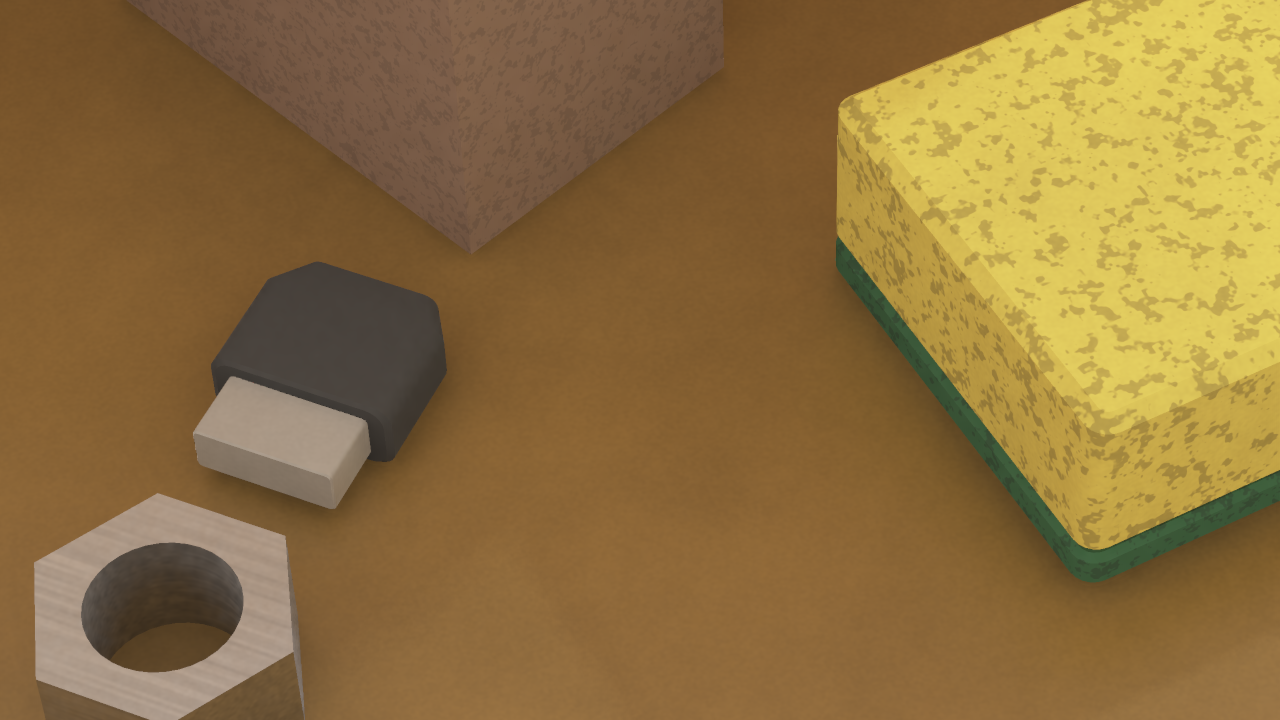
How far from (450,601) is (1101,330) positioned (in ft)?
0.303

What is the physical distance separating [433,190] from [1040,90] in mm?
87

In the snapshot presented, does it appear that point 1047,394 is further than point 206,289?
No

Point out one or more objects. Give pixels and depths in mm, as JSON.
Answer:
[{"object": "plug", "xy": [321, 381], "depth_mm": 518}]

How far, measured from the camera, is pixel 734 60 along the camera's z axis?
0.571 meters

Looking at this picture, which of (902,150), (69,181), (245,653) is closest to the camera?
(245,653)

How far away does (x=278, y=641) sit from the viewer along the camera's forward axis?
48.2 cm

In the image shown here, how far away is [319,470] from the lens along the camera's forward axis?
0.510m

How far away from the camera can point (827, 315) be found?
538 millimetres

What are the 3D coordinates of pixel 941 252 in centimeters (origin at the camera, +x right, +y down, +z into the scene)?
(3.9, -1.4, 50.4)

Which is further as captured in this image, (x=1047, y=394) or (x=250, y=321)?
(x=250, y=321)

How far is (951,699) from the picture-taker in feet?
1.622

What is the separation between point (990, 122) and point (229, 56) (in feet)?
0.392

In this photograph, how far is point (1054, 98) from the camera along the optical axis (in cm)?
51.8

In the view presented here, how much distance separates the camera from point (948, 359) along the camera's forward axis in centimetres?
51.6

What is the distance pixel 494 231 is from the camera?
1.795 feet

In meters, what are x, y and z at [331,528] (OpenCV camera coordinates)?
(-0.041, 0.023, 0.515)

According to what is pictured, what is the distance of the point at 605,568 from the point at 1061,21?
98mm
